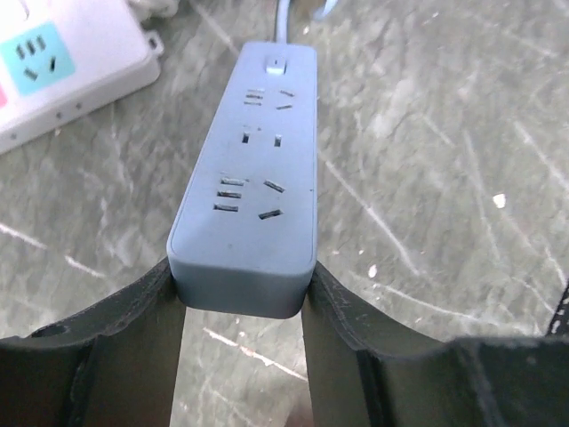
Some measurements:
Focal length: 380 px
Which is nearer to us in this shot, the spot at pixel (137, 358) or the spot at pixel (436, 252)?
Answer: the spot at pixel (137, 358)
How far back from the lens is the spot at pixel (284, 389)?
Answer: 25.1 centimeters
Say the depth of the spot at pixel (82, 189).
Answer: 23.9 centimeters
